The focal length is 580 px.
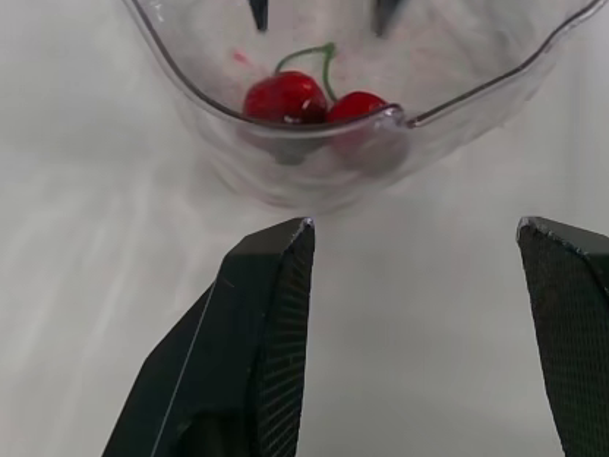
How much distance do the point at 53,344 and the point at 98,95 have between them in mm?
94

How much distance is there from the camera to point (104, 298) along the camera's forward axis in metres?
0.21

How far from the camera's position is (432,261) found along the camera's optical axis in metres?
0.21

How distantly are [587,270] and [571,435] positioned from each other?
0.02m

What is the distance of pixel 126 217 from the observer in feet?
0.71

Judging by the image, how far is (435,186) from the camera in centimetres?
22.2

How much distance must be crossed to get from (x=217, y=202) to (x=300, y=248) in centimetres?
13.2

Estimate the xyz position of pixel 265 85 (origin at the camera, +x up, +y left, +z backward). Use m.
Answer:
(0.053, 0.014, -0.215)

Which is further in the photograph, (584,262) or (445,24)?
(445,24)

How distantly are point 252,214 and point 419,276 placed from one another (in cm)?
6.5

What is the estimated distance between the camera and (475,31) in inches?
9.82

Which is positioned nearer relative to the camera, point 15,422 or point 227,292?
point 227,292

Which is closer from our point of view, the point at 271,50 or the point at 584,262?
the point at 584,262

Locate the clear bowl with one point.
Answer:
[480, 32]

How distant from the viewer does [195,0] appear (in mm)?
250

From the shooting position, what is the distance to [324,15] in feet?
0.82

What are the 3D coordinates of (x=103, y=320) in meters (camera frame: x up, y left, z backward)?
(-0.030, 0.066, -0.203)

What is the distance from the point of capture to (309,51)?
0.801ft
